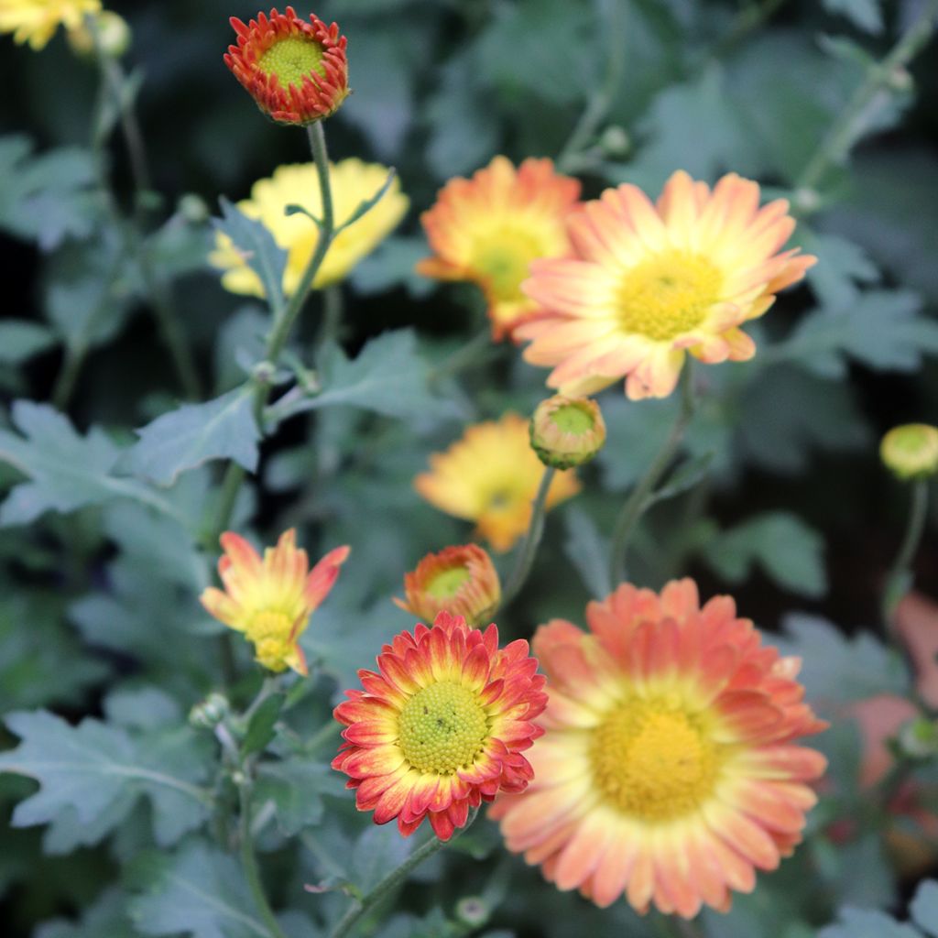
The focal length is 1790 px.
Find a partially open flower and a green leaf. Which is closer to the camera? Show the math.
Partially open flower: at (441, 725), depth ≈ 25.9 cm
Green leaf: at (197, 438), depth ≈ 30.3 cm
Comparison: 25.9 < 30.3
Closer to the camera: partially open flower
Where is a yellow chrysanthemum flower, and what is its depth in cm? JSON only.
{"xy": [659, 284], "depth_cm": 32.3}
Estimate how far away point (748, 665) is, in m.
0.305
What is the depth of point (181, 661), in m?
0.396
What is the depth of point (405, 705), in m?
0.264
